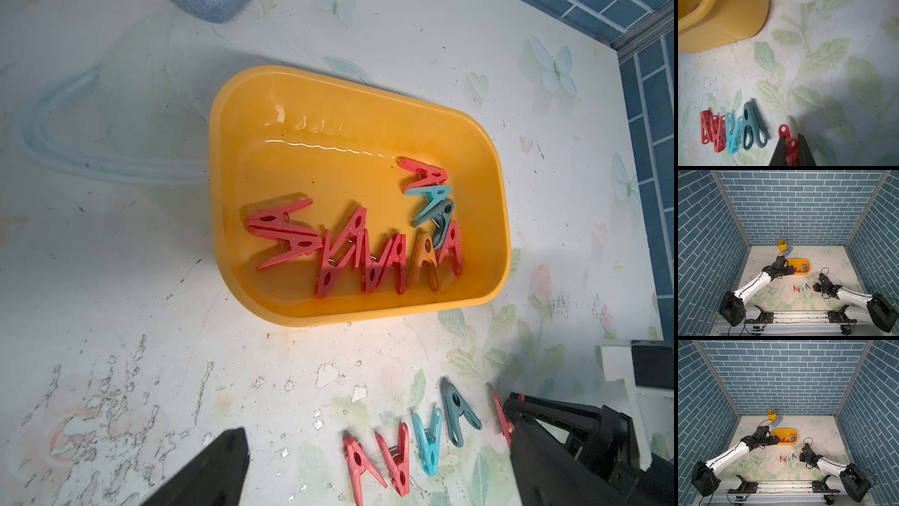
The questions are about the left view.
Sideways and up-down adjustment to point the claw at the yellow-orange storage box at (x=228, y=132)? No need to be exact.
10 centimeters to the left, 8 centimeters up
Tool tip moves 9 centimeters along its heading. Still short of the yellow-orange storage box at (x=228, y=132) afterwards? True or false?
True
